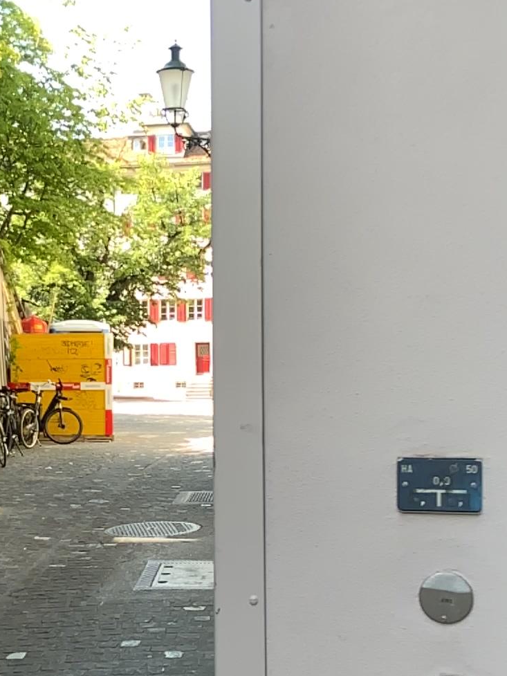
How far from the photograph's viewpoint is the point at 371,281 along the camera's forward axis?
1.52 m

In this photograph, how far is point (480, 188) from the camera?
1498mm

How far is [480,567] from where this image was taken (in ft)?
4.87

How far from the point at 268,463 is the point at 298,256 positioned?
0.95 feet

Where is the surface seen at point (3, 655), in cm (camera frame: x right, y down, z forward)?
(-106, 134, 452)

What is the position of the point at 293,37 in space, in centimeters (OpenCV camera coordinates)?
(5, -41, 155)

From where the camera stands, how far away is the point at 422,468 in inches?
58.9

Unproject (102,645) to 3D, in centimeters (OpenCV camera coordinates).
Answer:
(-66, 134, 468)

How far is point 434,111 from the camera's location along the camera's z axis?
1.51 metres

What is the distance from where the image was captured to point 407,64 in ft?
4.99

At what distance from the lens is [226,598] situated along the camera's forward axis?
154 cm

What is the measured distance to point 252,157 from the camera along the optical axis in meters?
1.56

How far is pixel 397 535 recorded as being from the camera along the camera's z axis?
1506mm
